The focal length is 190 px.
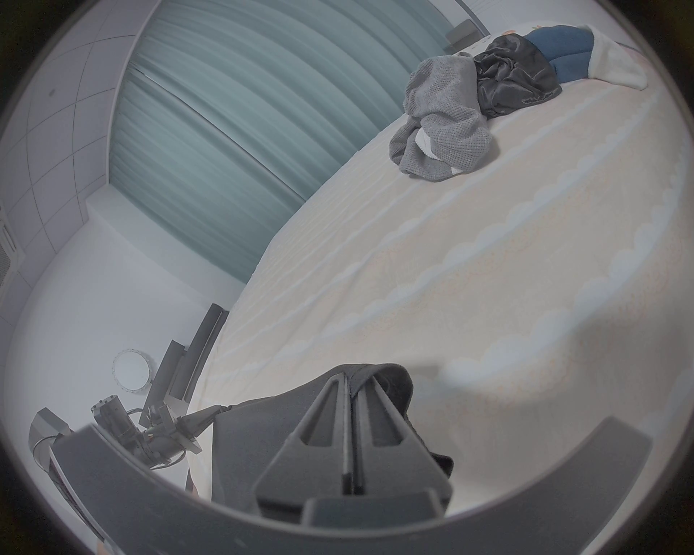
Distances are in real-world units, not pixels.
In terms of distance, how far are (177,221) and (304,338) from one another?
2592 millimetres

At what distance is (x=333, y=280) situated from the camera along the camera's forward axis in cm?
25.5

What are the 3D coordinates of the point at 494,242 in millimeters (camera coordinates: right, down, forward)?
(104, -25, 110)

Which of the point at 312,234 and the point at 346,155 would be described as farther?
the point at 346,155

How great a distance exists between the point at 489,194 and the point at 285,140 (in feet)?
4.88

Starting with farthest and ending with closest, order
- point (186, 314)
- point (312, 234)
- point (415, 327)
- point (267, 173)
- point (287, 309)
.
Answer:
point (186, 314), point (267, 173), point (312, 234), point (287, 309), point (415, 327)

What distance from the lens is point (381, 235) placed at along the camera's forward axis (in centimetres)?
22.6

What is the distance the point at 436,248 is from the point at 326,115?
4.559ft

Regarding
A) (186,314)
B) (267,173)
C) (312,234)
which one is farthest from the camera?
(186,314)

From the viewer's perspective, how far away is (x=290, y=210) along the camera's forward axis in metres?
1.58

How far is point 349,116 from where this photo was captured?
1015 mm

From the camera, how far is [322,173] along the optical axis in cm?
132.1

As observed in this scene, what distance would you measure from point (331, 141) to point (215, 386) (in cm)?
148.6

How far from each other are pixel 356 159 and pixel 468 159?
776mm

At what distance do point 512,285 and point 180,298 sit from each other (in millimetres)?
2799

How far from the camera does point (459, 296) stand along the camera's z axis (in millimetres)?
112

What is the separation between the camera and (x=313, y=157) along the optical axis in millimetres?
1234

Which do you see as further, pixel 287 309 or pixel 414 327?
pixel 287 309

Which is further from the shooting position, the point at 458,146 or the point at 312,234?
the point at 312,234

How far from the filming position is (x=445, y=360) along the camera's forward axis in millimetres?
97

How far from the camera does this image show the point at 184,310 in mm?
1848

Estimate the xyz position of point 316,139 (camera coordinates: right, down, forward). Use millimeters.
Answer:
(-215, -982, 1135)

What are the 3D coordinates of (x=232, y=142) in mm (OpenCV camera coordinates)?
(-909, -1071, 1141)
